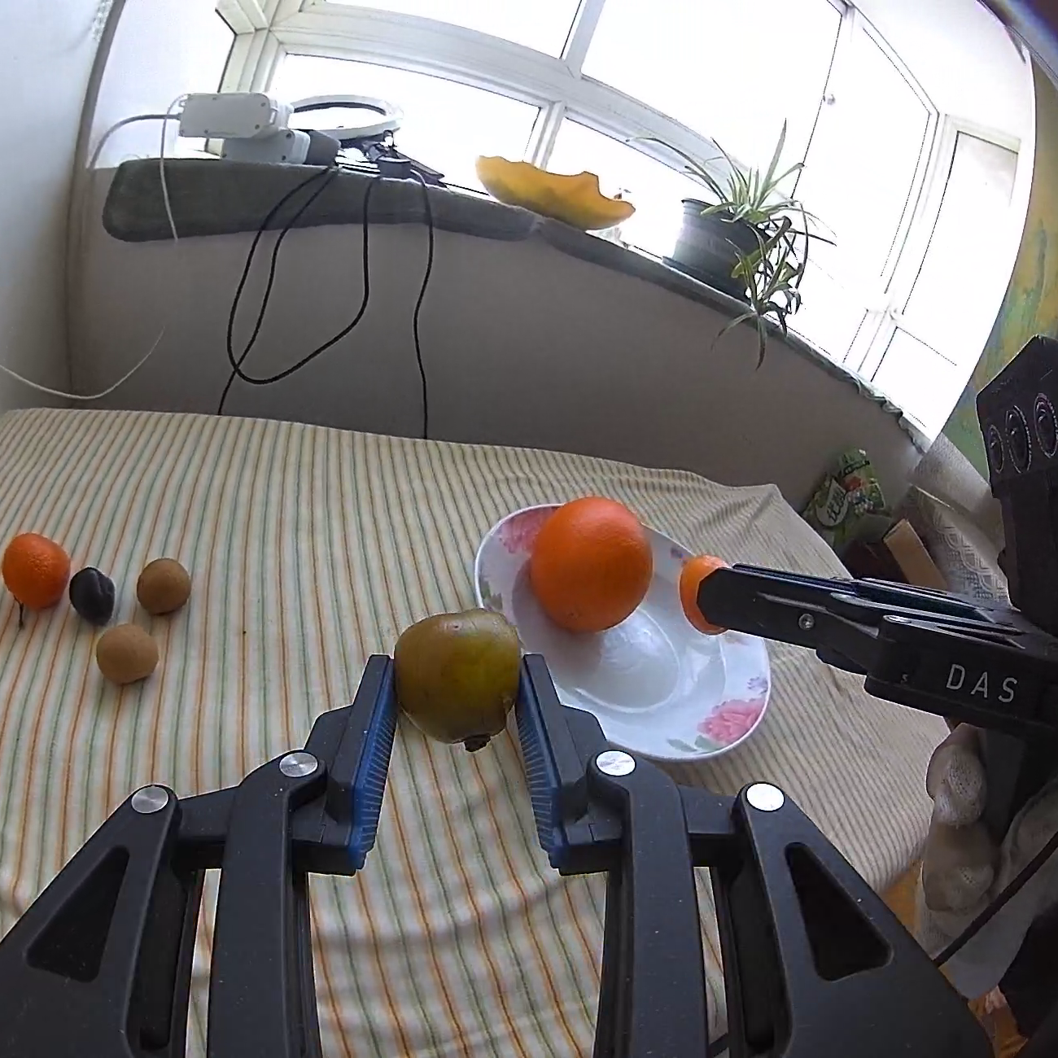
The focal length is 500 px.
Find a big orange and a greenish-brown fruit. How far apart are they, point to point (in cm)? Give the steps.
Big orange: pixel (590, 563), depth ≈ 22.8 cm
Greenish-brown fruit: pixel (455, 662), depth ≈ 10.7 cm
Gap across the image ≈ 6.5 cm
Depth gap = 22.8 - 10.7 = 12.1 cm
Total distance = sqrt(gap across the image^2 + depth gap^2) = sqrt(6.5^2 + 12.1^2) = 13.7 cm
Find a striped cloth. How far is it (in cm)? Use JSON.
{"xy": [319, 541], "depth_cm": 27.1}
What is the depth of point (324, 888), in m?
0.137
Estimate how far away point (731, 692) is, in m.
0.228
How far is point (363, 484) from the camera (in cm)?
32.1
